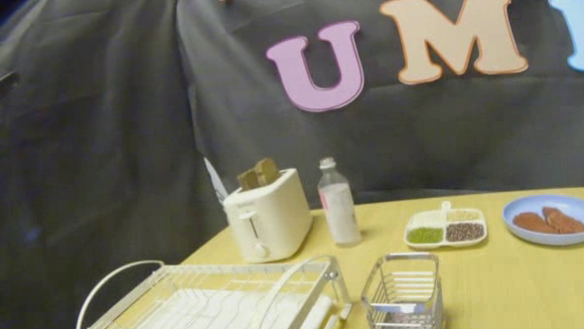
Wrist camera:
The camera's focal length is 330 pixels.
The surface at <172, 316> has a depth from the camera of 53.5 centimetres.
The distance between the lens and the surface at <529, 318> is 26.2 centimetres.
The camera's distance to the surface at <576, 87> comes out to 56.5 centimetres.
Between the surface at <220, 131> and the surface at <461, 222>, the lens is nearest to the surface at <461, 222>.
